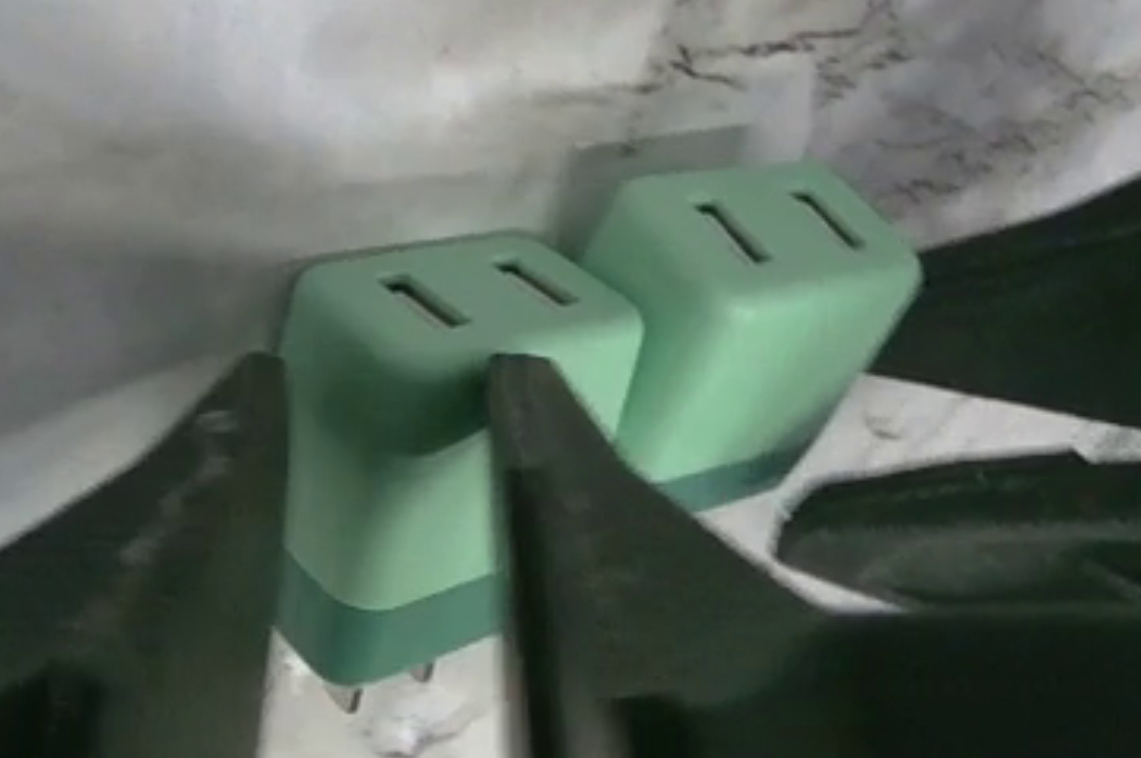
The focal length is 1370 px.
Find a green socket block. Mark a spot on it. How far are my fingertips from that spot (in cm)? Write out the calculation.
Where the fingertips would meet: pixel (395, 386), depth: about 14.9 cm
Green socket block: pixel (406, 314), depth: about 15.1 cm
Ahead = object depth - fingertip depth = 15.1 - 14.9 = 0.2 cm
Right of the fingertips: about 0.1 cm
Down from the fingertips: about -0.8 cm
Straight-line distance = sqrt(ahead^2 + right^2 + down^2) = sqrt(0.2^2 + 0.1^2 + (-0.8)^2) = 0.8 cm
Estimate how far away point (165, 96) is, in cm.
13.7
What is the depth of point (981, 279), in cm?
19.5
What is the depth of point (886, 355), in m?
0.209
